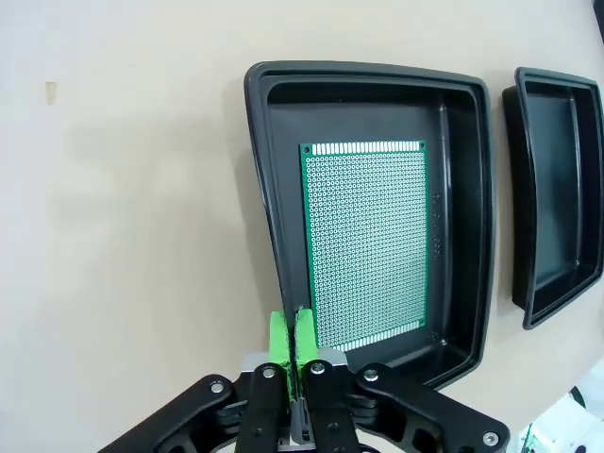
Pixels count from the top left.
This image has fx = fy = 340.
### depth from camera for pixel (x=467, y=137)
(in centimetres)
Estimated at 17.2 cm.

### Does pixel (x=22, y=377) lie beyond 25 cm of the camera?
No.

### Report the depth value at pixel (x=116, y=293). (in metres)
The depth is 0.158 m.

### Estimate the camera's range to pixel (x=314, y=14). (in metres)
Pixel (x=314, y=14) sits about 0.161 m away.

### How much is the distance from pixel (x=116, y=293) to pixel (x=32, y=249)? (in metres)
It comes to 0.054 m.

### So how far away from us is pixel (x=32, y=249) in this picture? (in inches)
Close to 5.5 in.

